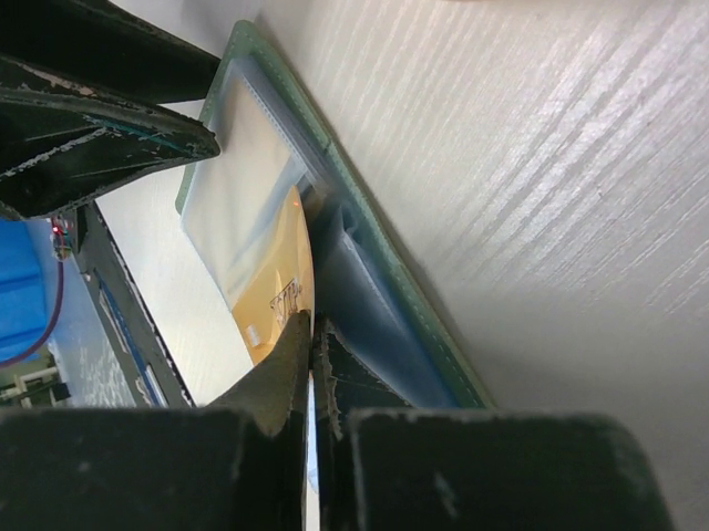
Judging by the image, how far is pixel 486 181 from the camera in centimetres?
10.9

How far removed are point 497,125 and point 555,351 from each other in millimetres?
50

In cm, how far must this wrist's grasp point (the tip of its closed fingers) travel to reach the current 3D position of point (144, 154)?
8.4

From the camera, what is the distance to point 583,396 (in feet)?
0.338

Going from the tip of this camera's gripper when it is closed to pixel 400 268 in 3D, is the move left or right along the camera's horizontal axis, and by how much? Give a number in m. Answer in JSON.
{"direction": "right", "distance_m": 0.025}

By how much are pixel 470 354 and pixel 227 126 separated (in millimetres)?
115

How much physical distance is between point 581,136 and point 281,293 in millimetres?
106

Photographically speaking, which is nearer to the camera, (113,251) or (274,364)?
(274,364)

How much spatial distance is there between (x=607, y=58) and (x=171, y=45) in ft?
0.459

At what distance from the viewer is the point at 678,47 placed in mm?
79

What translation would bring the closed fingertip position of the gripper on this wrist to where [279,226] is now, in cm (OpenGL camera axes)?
(-1.2, 3.1, -1.2)

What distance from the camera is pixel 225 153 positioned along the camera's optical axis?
0.573 ft

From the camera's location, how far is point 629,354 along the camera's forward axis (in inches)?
3.72

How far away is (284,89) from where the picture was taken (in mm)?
150

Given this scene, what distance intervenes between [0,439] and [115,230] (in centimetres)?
36.3

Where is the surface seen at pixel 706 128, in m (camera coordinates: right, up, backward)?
(0.055, 0.021, -0.079)

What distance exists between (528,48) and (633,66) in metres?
0.020

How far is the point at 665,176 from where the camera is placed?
0.277 ft

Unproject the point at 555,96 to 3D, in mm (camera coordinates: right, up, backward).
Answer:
(38, 32, -94)

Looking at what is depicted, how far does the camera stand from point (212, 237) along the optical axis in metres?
0.198

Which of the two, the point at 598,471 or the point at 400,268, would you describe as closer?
the point at 598,471

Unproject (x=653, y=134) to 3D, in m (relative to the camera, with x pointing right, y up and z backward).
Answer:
(0.050, 0.022, -0.084)

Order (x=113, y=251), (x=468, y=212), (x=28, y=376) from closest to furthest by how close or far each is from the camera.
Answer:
(x=468, y=212), (x=113, y=251), (x=28, y=376)

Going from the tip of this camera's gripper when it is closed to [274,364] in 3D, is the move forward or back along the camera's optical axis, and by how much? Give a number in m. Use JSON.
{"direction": "back", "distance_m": 0.051}

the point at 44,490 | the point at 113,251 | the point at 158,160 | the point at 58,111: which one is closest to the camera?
the point at 44,490

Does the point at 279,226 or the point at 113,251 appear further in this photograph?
the point at 113,251

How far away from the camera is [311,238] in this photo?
0.153 meters
